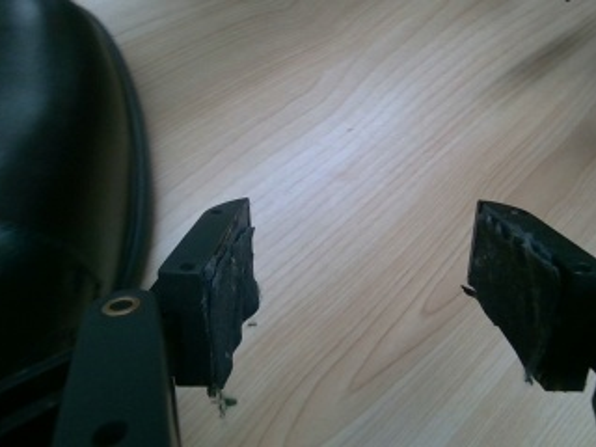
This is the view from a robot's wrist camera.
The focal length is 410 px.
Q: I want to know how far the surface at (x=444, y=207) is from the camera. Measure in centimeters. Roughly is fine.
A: 21 centimeters
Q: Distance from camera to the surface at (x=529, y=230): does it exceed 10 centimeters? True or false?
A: false
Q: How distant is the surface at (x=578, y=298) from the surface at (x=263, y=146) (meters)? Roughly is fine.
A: 0.17 meters
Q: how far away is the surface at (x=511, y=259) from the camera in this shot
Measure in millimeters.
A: 85 millimeters
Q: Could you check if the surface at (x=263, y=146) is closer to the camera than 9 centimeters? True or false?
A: false
